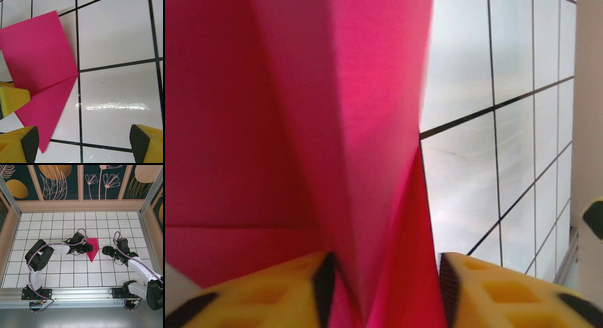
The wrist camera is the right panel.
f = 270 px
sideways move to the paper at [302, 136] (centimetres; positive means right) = -3
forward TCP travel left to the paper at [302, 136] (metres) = 0.02
